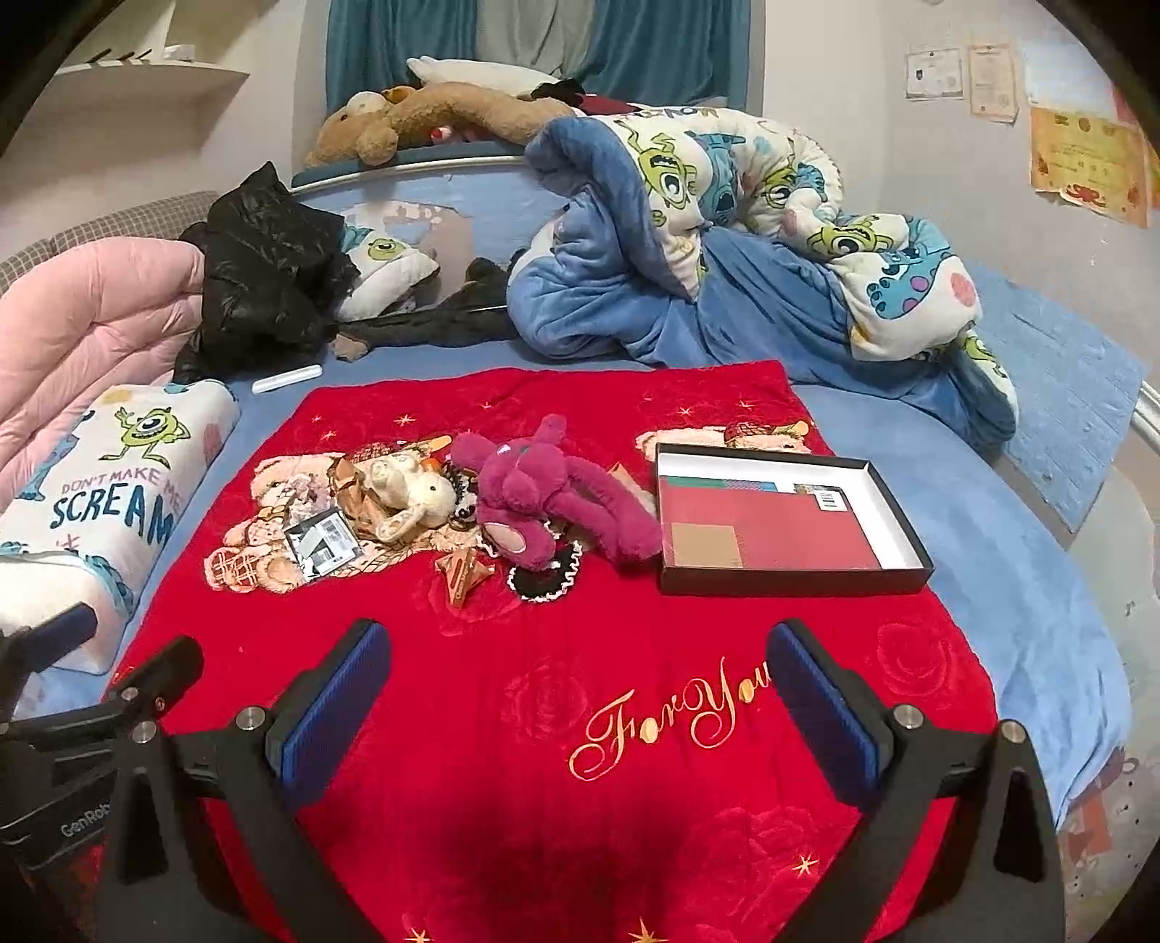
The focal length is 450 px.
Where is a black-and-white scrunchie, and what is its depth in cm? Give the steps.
Position in the image: (544, 576)
Edge pixels: (514, 593), (581, 560)
Apparent span = √((581 − 514)² + (593 − 560)²) = 75 px
True span ≈ 6.7 cm
Depth = focal length × true span / apparent span = 450 × 6.7 / 75 = 40.2 cm
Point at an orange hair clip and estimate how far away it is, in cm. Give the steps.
Position in the image: (460, 572)
Edge pixels: (445, 587), (478, 553)
Apparent span = √((478 − 445)² + (587 − 553)²) = 47 px
True span ≈ 4.4 cm
Depth = focal length × true span / apparent span = 450 × 4.4 / 47 = 42.1 cm
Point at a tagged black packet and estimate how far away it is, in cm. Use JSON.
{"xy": [322, 550], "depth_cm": 40.1}
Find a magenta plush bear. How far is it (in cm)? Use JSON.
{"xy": [550, 489], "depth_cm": 41.7}
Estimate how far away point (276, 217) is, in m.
0.806
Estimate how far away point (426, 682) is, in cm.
31.7
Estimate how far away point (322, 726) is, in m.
0.069
